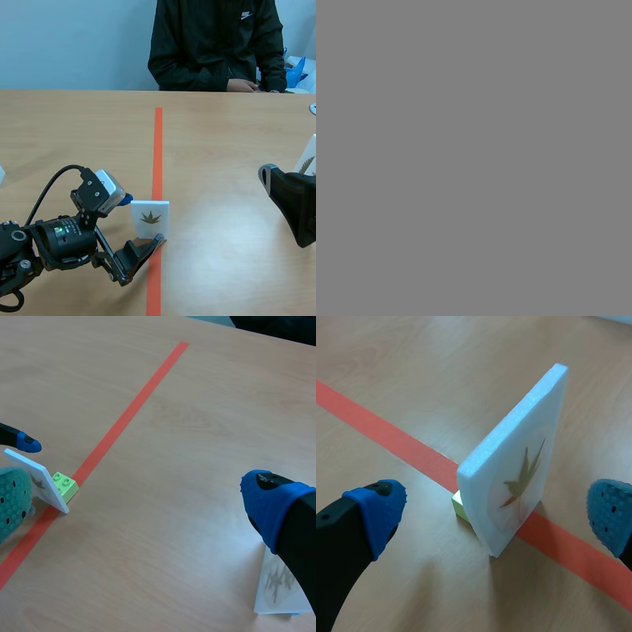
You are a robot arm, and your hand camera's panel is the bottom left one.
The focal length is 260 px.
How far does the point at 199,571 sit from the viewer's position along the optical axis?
29.9 cm

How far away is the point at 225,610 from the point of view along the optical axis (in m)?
0.278

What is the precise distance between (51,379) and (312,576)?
0.520 metres

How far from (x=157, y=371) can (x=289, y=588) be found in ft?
1.390

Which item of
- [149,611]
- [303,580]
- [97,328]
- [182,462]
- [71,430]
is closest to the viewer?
[303,580]

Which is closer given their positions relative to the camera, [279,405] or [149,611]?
[149,611]

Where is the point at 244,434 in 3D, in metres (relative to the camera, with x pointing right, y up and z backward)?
(0.138, 0.063, -0.406)

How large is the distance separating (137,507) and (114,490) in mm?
43

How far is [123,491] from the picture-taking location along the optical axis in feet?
1.165

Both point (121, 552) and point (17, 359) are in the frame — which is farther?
point (17, 359)

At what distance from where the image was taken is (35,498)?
35.0 cm

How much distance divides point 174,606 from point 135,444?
0.230 meters

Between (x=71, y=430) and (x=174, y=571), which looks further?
(x=71, y=430)

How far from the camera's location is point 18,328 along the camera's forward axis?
581 mm

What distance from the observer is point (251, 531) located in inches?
12.67

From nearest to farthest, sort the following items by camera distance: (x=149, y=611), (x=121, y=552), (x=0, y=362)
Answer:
(x=149, y=611)
(x=121, y=552)
(x=0, y=362)

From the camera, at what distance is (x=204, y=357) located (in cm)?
51.2

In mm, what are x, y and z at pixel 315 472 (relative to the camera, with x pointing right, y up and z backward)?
(227, 2, -366)

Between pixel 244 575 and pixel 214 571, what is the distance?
3.4 cm

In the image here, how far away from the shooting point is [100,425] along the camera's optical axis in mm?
420

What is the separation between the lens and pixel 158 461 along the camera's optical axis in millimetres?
381

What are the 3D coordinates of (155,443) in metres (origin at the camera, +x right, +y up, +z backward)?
(-0.003, 0.047, -0.399)

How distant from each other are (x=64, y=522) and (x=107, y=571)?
0.086 m
